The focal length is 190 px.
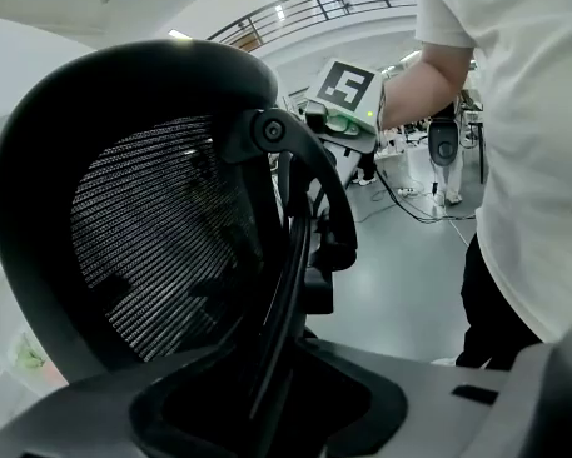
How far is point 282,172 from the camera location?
24.2 cm

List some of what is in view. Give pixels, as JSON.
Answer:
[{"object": "backrest", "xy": [158, 248]}]

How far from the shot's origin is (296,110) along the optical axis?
3.502 meters

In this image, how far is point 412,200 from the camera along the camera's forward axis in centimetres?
210.3

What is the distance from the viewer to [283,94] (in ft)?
10.533

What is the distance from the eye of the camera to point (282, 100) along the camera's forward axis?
3.212 metres
